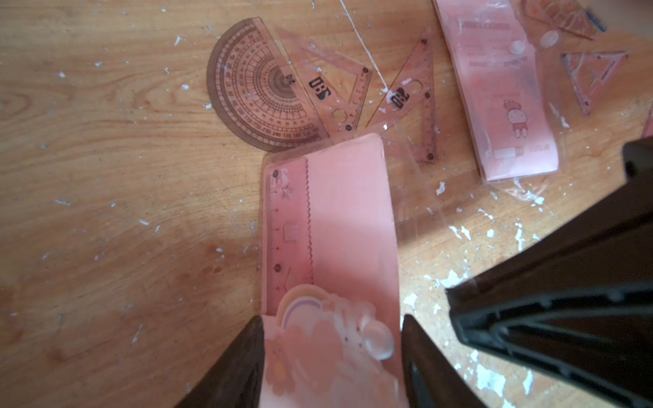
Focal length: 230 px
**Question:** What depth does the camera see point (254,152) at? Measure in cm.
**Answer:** 14.6 cm.

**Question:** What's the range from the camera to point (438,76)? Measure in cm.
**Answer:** 19.1 cm.

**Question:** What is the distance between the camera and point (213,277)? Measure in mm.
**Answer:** 128 mm.

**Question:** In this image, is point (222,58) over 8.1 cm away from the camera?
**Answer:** Yes.

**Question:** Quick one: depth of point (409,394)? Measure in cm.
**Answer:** 7.3 cm.

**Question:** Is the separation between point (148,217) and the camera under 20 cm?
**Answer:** Yes.

